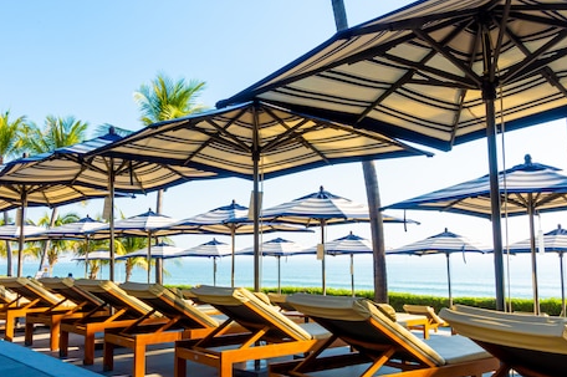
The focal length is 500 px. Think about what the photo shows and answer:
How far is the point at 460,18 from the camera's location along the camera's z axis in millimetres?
3816

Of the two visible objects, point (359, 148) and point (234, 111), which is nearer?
point (234, 111)

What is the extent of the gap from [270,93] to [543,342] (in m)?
3.38

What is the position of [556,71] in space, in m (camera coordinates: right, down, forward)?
(2.44, -1.05, 4.66)

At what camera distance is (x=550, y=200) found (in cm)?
690

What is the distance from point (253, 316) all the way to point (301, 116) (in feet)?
7.46

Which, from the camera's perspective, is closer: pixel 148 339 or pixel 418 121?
pixel 148 339

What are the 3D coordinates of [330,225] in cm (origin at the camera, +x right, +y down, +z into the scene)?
(120, 97, 1302)

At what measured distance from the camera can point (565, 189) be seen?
5.25 m

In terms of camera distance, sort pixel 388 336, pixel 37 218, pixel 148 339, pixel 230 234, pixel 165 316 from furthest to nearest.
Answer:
pixel 37 218 > pixel 230 234 > pixel 165 316 > pixel 148 339 > pixel 388 336

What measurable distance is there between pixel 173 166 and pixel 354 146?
284 centimetres

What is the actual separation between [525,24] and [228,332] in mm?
3853

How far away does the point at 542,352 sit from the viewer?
7.98 feet

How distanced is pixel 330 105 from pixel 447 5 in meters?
2.31

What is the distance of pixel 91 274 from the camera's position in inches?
1154

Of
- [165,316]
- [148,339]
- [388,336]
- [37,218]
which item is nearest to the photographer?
[388,336]

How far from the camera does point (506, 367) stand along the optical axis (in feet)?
9.00

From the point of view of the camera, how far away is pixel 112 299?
5.66 meters

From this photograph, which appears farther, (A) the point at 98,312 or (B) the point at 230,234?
(B) the point at 230,234

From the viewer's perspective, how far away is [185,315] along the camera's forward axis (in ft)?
17.0

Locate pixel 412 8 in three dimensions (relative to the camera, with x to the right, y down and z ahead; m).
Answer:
(0.74, -1.04, 2.96)

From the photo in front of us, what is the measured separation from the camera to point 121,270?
202 feet

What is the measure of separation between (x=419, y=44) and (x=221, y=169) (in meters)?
4.38
